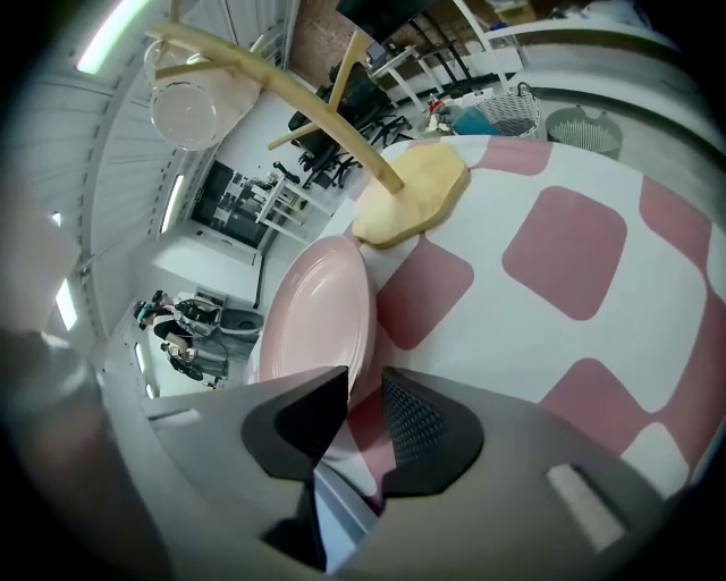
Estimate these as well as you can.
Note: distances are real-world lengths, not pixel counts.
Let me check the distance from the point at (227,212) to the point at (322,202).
3.50 meters

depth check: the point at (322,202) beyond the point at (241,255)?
nope

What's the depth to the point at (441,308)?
0.12 meters

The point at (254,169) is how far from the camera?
3.50 meters

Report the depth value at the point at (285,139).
0.14 meters

